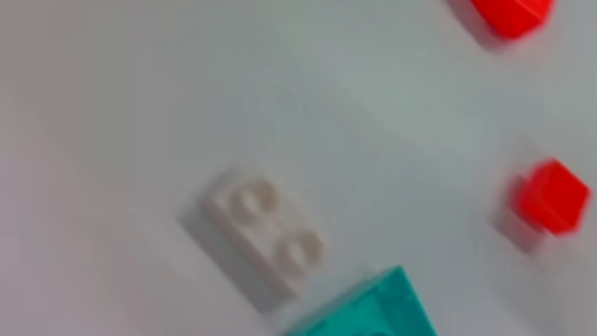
### To get the teal block seen at (381,316) over to the white block seen at (280,243), would it have to go right or left in the image?
[A] left
[B] right
A

### If the gripper fingers can only open to 40 mm, is the white block seen at (280,243) narrow enough to fit between them?
[A] Yes
[B] No
A

### In the wrist camera image, which vertical direction is the white block seen at (280,243) from the teal block seen at (381,316)? Choose down or up.
[A] down
[B] up
B

